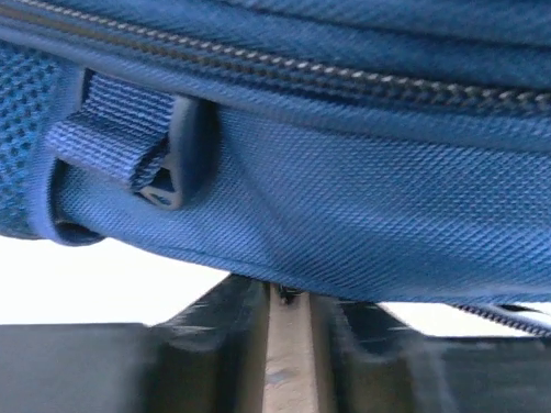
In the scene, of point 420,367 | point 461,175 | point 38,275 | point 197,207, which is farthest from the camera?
point 38,275

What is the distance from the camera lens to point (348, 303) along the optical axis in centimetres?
9.2

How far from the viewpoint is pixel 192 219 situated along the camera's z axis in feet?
0.332

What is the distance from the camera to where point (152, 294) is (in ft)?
0.504

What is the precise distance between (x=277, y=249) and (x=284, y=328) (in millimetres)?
59

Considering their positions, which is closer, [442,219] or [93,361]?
[93,361]

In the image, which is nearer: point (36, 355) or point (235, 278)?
point (36, 355)

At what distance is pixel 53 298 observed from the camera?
0.156 metres

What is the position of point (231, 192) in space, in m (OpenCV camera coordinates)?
(-0.010, -0.003, 0.100)

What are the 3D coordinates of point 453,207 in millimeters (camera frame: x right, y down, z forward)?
(36, 0, 85)

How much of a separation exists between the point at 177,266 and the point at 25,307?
57 millimetres

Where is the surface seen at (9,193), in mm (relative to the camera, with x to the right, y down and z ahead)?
(-65, -3, 107)

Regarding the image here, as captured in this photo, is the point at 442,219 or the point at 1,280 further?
the point at 1,280

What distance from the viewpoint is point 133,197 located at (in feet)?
0.324

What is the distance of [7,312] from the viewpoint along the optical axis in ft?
0.513

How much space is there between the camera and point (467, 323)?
140mm

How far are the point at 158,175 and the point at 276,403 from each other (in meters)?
0.090

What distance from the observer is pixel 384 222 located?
3.47 inches

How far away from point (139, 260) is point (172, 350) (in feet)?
0.395

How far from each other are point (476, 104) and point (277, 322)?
9.9 cm

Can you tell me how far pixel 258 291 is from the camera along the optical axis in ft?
0.332

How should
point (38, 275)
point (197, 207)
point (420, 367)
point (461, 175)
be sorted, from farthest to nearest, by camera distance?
point (38, 275) → point (197, 207) → point (461, 175) → point (420, 367)

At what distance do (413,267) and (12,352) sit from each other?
7.5 cm
